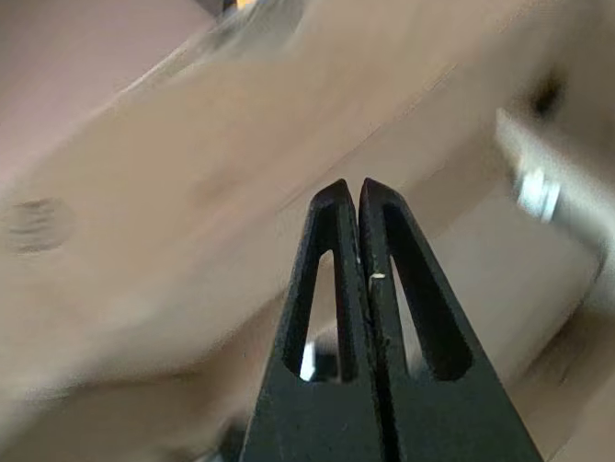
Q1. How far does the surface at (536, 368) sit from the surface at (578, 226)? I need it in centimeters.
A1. about 35.1 cm

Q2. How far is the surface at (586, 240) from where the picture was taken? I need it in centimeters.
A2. about 84.9 cm

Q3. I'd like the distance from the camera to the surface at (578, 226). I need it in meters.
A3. about 0.829 m

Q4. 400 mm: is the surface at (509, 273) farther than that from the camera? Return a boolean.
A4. true

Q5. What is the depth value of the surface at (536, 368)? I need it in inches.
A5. about 42.1 in

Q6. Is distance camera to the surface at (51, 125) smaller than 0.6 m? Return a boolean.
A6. false

